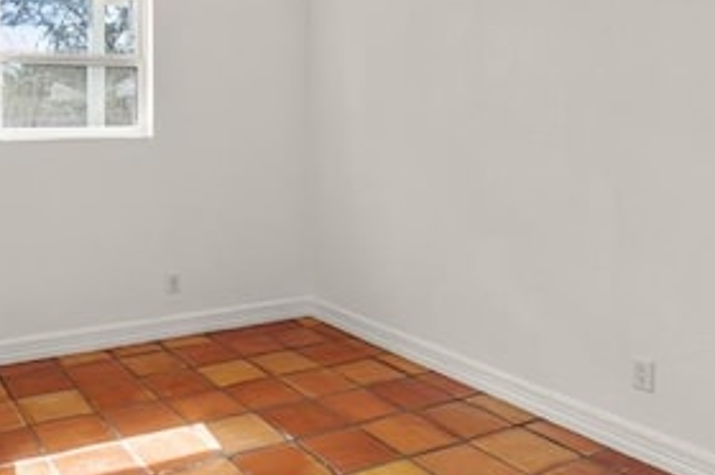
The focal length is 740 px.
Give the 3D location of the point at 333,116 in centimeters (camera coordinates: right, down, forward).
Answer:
(-16, -74, 447)

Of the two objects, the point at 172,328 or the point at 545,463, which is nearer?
the point at 545,463

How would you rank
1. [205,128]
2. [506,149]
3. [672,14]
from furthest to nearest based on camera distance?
1. [205,128]
2. [506,149]
3. [672,14]

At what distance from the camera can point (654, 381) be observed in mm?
3126

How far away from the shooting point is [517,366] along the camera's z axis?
362 centimetres

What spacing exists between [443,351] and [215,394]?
3.82 feet

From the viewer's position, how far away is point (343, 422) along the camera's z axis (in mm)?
3322

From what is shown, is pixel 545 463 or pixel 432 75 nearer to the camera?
pixel 545 463

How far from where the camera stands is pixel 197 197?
168 inches

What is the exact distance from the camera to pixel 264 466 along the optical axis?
9.47 feet

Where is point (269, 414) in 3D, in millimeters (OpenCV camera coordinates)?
(-405, 751, 3338)

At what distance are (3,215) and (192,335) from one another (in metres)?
1.31

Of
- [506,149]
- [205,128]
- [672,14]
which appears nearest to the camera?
[672,14]

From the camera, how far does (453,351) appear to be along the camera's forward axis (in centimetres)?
392

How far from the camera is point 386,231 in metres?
4.21

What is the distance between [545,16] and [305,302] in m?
2.35

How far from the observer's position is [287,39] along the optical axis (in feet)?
14.8

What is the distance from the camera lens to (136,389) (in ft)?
11.5

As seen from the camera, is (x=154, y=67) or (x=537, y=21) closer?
(x=537, y=21)

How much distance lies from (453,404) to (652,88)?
1.58m

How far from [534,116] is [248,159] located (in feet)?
5.82

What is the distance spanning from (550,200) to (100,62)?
2.39m

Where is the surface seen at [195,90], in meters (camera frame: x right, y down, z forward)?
(-0.95, -0.86, 4.16)
